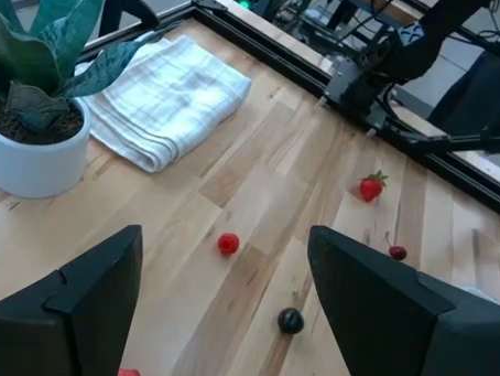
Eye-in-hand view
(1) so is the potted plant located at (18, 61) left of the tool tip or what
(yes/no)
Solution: Yes
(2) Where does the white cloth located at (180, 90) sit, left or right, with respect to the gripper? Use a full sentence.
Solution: To reach the white cloth located at (180, 90), the hand has to go left.
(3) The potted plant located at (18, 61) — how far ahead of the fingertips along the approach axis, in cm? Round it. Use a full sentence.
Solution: Along the gripper's pointing direction, the potted plant located at (18, 61) lies ahead of the fingertips by 14 cm.
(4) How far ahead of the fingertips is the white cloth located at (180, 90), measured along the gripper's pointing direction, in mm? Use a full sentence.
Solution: Projected onto the approach axis, the distance from the fingertips to the white cloth located at (180, 90) comes to 430 mm.
